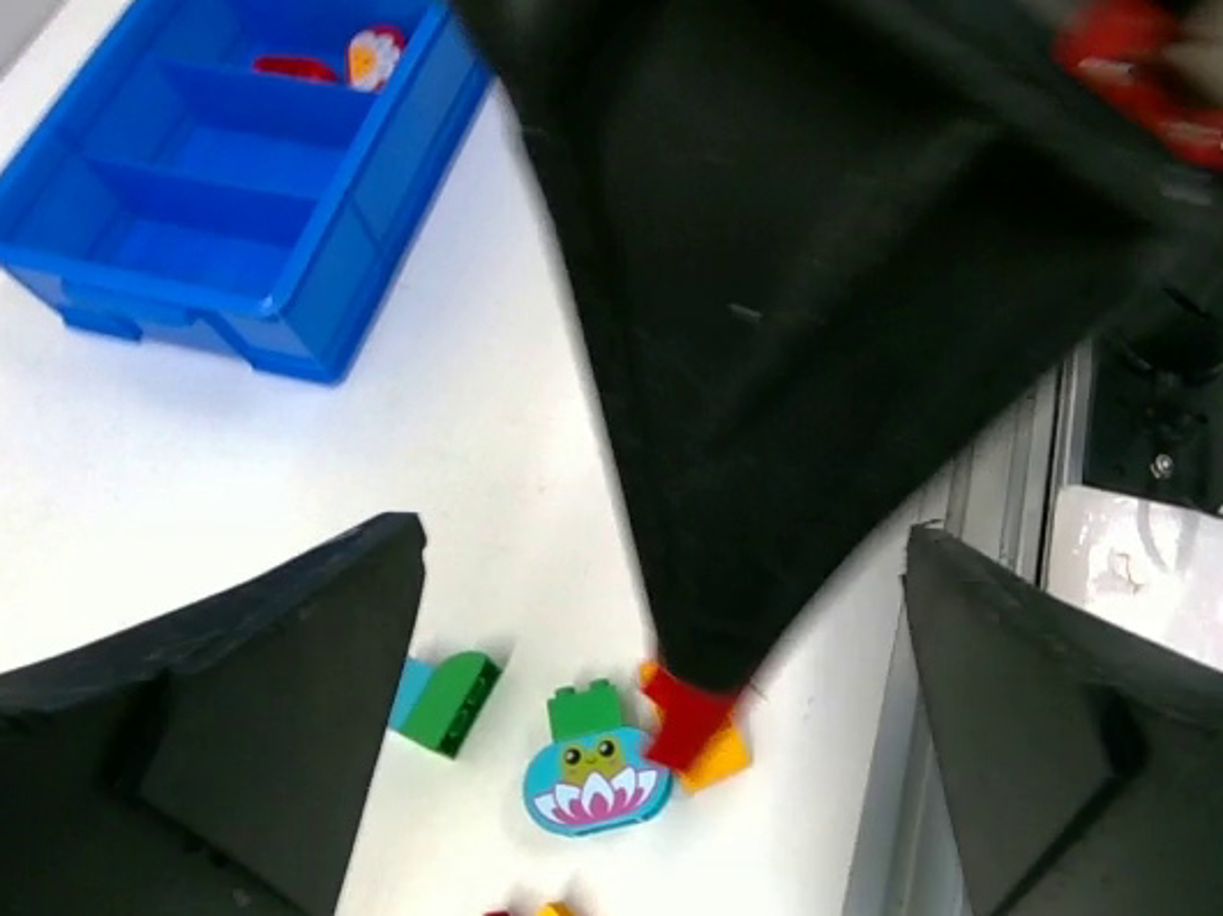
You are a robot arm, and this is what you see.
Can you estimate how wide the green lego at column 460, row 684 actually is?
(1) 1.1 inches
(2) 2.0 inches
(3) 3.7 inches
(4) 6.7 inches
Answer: 1
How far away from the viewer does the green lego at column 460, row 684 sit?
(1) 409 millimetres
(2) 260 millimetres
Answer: 1
